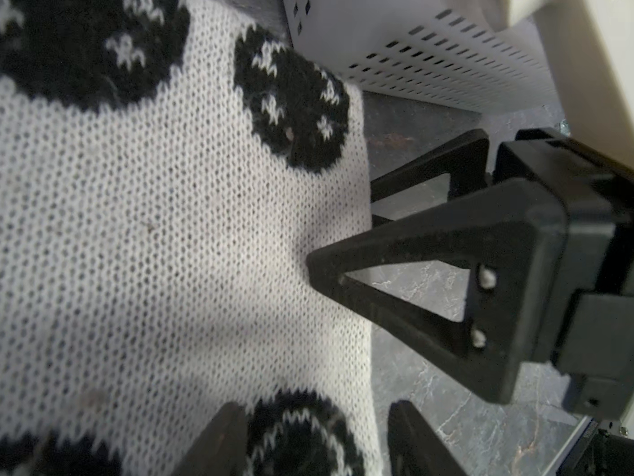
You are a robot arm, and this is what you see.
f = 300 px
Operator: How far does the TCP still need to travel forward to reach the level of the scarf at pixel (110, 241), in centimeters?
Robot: 2.8 cm ahead.
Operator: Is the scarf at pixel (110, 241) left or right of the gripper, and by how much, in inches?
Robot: 2.6 in to the left, roughly.
